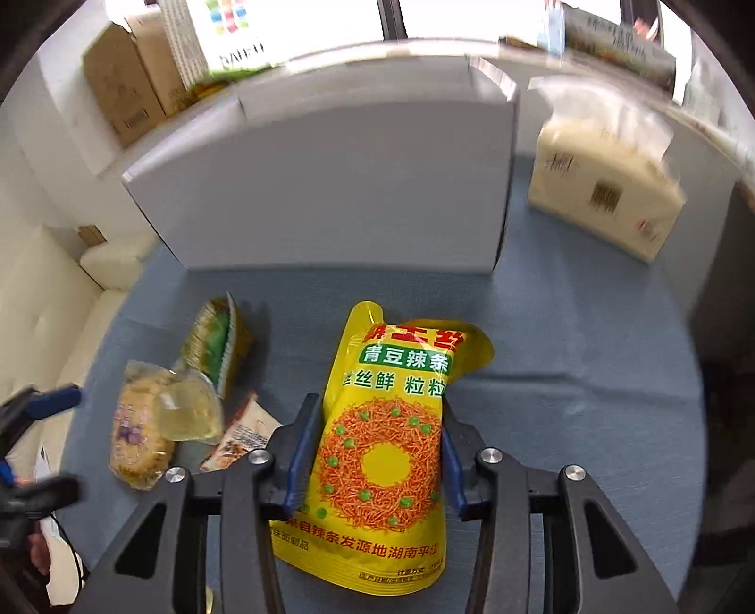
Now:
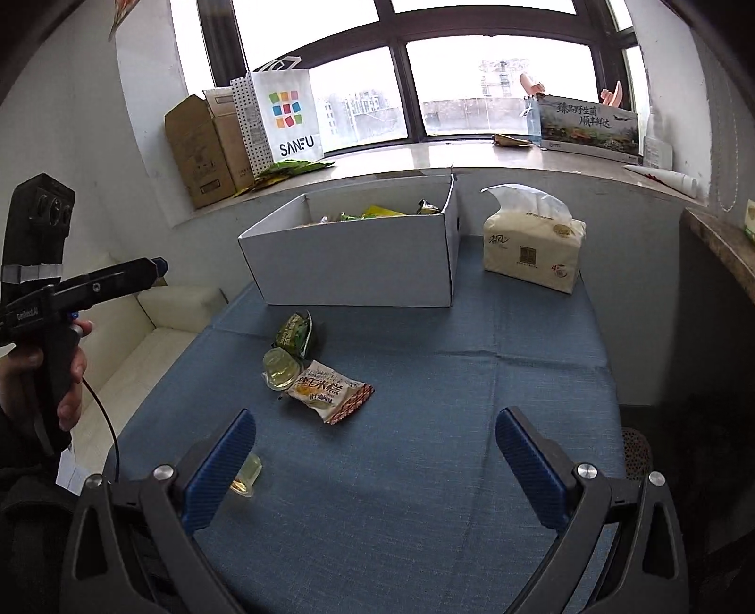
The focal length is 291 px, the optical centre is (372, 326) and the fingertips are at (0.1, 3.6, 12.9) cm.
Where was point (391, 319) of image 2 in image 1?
[388, 298]
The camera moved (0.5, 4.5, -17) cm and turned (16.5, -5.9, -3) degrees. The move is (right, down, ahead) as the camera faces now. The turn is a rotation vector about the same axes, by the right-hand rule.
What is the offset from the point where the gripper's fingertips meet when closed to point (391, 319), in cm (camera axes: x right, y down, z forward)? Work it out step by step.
Same point in image 1: (388, 298)
Lens distortion: small
Corrected for the turn = (388, 298) rotated by (-16.5, 5.9, 3) degrees = (418, 385)
Shift in y = 385 − 319 = 66 px
Pixels from centre = 385 − 326 = 59 px
Depth = (focal length × move down − pixels from centre × move ahead) ÷ shift = (291 × 4.5 − 59 × (-17)) ÷ 66 = (1309.5 − (-1003)) ÷ 66 = 2312.5 ÷ 66 = 35.0 cm
Right of the camera = (x − centre x) × depth ÷ focal length = (391 − 372) × 35.0 ÷ 291 = 2.3 cm
Down from the camera = (y − centre y) × depth ÷ focal length = (319 − 326) × 35.0 ÷ 291 = -0.8 cm
From the fingertips = (right, down, depth) − fingertips = (2.3, -0.8, 35.0) − (0.1, 3.6, 12.9) = (2.2, -4.4, 22.1) cm
Would the fingertips close on that exact spot? no
